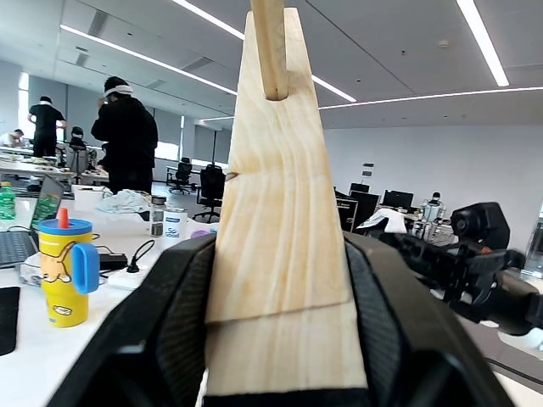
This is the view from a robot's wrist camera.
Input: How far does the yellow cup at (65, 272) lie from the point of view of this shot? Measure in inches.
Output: 19 inches
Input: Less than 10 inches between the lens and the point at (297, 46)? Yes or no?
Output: Yes
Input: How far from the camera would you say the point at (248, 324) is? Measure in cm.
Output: 7 centimetres
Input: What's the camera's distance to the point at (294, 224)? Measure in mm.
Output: 87 millimetres
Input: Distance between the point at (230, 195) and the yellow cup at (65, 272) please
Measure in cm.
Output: 56 centimetres
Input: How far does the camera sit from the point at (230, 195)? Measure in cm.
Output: 10 centimetres
